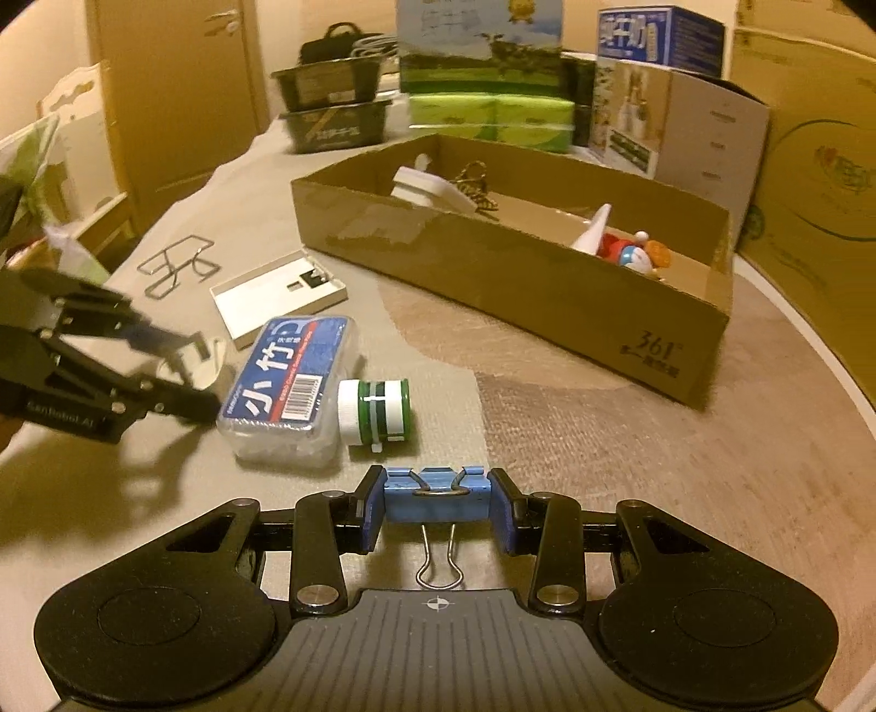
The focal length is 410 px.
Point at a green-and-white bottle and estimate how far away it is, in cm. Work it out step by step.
Location: (375, 411)
Endpoints: (374, 380), (374, 453)
Span in the image = 453 - 380 = 73 px
Real span ≈ 3.4 cm
Distance = focal length × real span / span in the image = 410 × 3.4 / 73 = 19.1 cm
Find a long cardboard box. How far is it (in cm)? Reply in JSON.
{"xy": [526, 274], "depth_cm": 22.4}
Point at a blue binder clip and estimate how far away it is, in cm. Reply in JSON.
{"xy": [437, 488], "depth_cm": 13.1}
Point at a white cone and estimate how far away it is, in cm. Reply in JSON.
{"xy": [592, 230], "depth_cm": 28.0}
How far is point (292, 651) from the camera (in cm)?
4.4
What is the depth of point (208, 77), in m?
1.233
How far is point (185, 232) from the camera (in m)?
0.406
